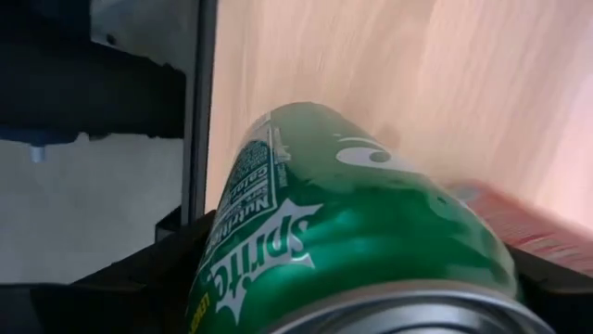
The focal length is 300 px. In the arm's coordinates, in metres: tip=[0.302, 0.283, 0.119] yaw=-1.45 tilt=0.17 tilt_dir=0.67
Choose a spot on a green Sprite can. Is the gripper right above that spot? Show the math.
Green Sprite can: at (352, 242)
Going straight down, the gripper lands at: (322, 172)
Offset right in the picture ≈ 0.005 m
Offset up in the picture ≈ 0.019 m (as if seen from straight overhead; perspective puts the point's pixel below the landing spot)
Picture right, in the arm's axes = (cos(yaw), sin(yaw)) = (cos(-1.45), sin(-1.45)) = (0.121, -0.993)
Picture up, in the arm's axes = (-sin(yaw), cos(yaw)) = (0.993, 0.121)
Move = offset right × picture right + offset up × picture up = 0.005 × (0.121, -0.993) + 0.019 × (0.993, 0.121) = (0.019, -0.003) m
Target = tip + move = (0.302, 0.283) + (0.019, -0.003) = (0.321, 0.280) m
Distance to move = √(0.019² + (-0.003)²) = 0.019 m
Lined up (within 0.02 m)? 0.019 < 0.02, so yes
